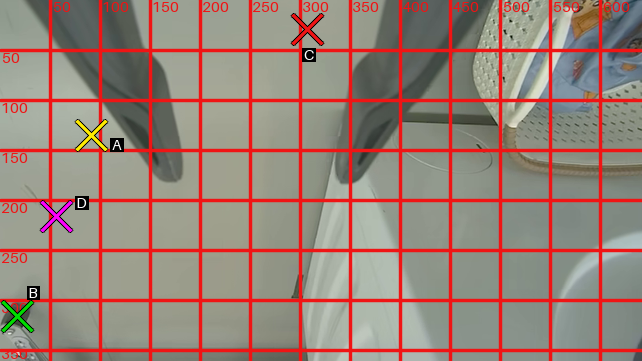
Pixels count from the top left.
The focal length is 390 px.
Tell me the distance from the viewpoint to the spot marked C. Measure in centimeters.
Approx. 44.9 cm
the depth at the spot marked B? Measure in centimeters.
Approx. 68.1 cm
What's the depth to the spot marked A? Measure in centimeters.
Approx. 49.2 cm
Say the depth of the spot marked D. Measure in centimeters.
Approx. 57.1 cm
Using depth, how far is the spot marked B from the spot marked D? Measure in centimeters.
Approx. 29.6 cm
